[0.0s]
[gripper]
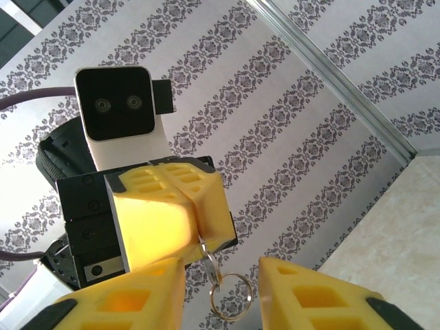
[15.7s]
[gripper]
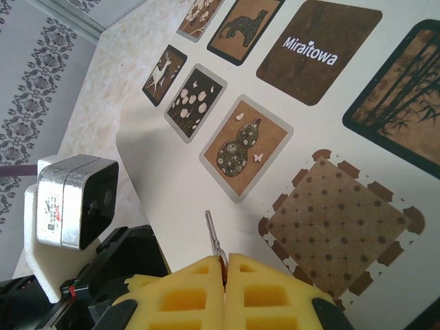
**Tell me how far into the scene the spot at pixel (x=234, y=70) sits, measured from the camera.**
13.8 centimetres

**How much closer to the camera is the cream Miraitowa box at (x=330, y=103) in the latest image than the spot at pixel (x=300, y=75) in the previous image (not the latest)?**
66.8 centimetres

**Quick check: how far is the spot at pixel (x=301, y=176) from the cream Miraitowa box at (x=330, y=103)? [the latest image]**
2.8 centimetres

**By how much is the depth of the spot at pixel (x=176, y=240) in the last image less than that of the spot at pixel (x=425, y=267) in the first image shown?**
32.6 centimetres

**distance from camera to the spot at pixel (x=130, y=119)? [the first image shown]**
16.7 centimetres

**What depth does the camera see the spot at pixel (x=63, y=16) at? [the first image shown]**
69.9 centimetres

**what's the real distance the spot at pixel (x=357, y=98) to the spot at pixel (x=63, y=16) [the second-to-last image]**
82.4 centimetres

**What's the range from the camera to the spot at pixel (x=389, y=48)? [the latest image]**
8.9 centimetres

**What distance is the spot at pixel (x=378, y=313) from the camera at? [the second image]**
7.1 centimetres

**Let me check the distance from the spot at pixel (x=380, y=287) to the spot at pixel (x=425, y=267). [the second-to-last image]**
8.6 centimetres

